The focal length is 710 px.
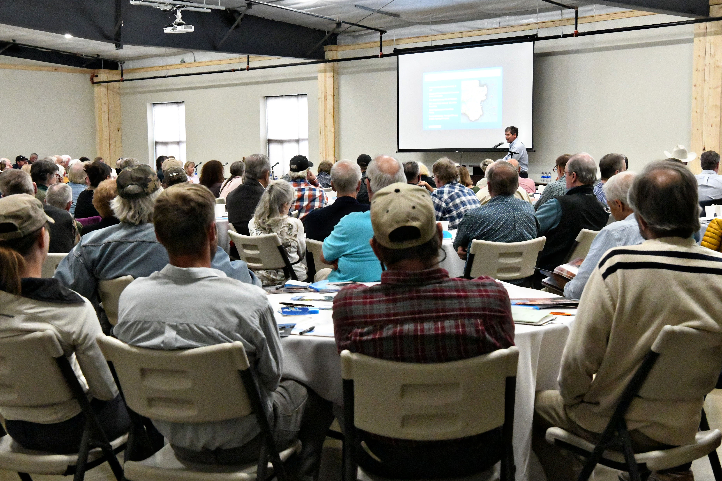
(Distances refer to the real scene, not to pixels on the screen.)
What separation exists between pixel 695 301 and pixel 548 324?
1.87ft

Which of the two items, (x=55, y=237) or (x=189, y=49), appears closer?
(x=55, y=237)

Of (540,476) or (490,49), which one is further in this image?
(490,49)

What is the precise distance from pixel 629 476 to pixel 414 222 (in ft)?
3.42

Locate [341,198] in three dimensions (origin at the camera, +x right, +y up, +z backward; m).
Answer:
(-0.12, 0.26, -4.37)

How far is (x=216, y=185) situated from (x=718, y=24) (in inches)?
282

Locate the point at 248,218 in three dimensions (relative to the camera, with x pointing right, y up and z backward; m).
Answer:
(-0.91, 0.18, -5.72)

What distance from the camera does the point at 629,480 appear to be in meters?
2.45

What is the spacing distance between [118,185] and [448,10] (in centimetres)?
984

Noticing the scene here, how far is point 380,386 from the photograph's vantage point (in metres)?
1.77

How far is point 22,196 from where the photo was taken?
7.21ft

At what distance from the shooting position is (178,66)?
1682 centimetres

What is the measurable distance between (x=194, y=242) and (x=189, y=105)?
15.7 m

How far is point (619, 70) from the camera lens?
10.7 meters

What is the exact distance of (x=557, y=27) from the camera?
11287 mm

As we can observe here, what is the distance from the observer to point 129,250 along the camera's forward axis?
2977 mm

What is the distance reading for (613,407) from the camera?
2.01m

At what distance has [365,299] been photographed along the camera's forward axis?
187 cm

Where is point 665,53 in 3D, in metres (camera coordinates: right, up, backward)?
(4.37, 2.68, -10.20)

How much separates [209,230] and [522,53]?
10.1m

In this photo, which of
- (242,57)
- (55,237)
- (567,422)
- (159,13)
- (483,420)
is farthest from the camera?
(242,57)

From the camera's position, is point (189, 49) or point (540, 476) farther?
point (189, 49)

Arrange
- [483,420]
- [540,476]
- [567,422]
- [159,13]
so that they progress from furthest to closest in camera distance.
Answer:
[159,13] → [540,476] → [567,422] → [483,420]
